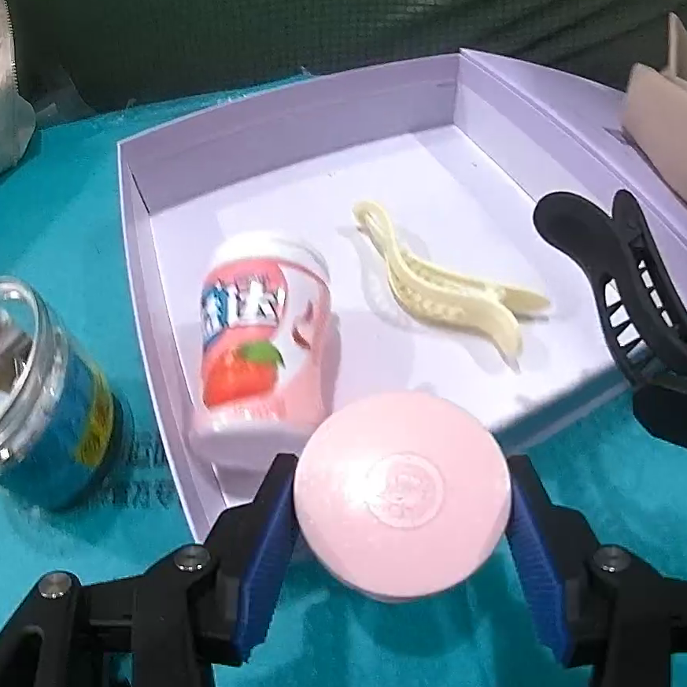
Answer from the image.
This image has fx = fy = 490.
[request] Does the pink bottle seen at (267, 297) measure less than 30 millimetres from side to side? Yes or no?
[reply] no
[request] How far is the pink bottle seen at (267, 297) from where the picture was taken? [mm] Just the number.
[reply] 166
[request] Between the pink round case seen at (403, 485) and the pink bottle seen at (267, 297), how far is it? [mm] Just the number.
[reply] 92
